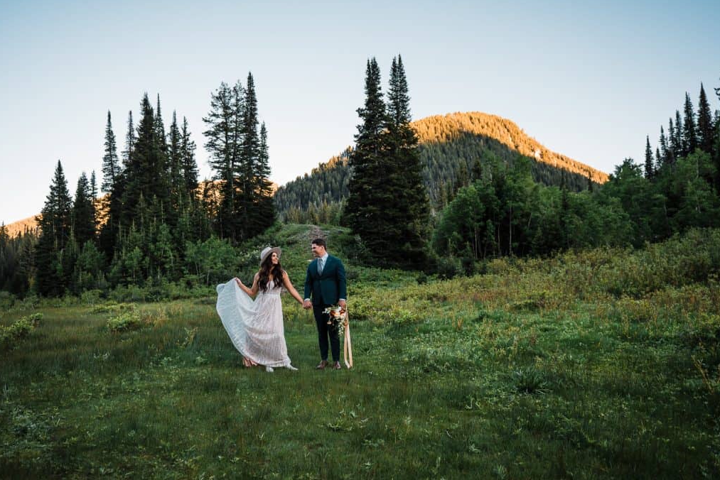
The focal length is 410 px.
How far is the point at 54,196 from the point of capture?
55862 millimetres

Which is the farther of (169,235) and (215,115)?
(215,115)

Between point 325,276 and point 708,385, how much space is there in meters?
6.93

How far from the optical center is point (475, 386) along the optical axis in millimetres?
6973

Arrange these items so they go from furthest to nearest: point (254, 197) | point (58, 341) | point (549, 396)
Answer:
point (254, 197), point (58, 341), point (549, 396)

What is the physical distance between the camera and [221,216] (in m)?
45.1

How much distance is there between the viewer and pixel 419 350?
32.6 feet

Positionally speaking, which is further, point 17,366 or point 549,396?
point 17,366

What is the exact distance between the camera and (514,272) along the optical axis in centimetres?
2533

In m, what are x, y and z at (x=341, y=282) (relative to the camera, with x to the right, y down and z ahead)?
(-0.42, 0.97, 9.18)

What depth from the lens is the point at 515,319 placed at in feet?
41.7

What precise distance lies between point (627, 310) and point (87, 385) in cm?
1327

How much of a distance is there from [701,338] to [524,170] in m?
33.9

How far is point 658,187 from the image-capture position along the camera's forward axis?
50.6m

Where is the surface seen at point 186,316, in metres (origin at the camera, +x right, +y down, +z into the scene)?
(-7.16, 3.16, 16.84)

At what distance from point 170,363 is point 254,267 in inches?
1023

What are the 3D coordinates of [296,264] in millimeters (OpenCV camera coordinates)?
(-5493, 2109, 34986)

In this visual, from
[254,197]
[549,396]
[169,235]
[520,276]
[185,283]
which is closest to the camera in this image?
[549,396]

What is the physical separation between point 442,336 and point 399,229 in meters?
23.3

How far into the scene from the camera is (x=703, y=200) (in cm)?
4240

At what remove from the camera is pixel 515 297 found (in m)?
16.5

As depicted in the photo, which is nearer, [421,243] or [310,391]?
[310,391]

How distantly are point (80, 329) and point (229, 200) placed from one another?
32.3 m
